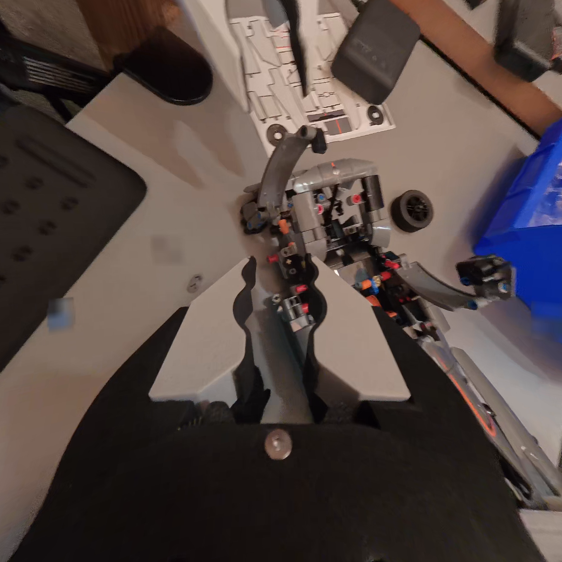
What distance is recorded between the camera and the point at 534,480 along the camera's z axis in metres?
0.14

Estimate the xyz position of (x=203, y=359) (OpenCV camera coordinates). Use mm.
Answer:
(-24, 24, 72)

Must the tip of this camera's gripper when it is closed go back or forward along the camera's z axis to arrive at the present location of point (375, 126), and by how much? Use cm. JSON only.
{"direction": "forward", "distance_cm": 11.3}

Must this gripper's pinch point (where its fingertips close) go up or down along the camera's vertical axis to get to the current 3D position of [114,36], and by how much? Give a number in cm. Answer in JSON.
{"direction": "up", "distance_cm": 39.3}

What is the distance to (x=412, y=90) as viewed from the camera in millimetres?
287

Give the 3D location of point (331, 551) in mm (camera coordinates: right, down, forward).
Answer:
(8, 42, 37)

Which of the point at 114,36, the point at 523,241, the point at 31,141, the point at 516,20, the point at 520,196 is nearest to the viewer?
the point at 31,141

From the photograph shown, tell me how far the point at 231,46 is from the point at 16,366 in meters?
0.24

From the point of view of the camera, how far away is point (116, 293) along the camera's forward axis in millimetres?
181

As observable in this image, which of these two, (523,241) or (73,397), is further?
(523,241)

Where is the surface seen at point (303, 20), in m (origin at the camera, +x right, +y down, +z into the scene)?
(0.012, -0.143, 0.129)

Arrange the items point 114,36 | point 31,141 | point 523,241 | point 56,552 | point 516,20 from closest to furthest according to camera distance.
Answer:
point 56,552 < point 31,141 < point 523,241 < point 516,20 < point 114,36

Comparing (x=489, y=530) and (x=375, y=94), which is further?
(x=375, y=94)

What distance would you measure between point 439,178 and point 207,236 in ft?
0.90

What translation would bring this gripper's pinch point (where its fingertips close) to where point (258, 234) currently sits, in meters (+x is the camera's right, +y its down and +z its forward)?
(-0.021, -0.028, 0.063)

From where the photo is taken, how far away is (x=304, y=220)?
15.7 cm

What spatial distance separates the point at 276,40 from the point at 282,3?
0.481 ft

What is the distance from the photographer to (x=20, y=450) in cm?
15.4

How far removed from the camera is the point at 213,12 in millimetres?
118

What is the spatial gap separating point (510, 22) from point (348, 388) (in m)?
0.46

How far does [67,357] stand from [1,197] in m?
0.11

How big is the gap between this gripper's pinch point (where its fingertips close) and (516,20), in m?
0.40

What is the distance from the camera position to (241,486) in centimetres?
4.3

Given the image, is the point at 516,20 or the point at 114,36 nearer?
the point at 516,20

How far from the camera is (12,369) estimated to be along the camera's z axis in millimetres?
159

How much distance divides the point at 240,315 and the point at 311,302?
3.3cm

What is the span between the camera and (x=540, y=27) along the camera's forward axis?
0.27 m
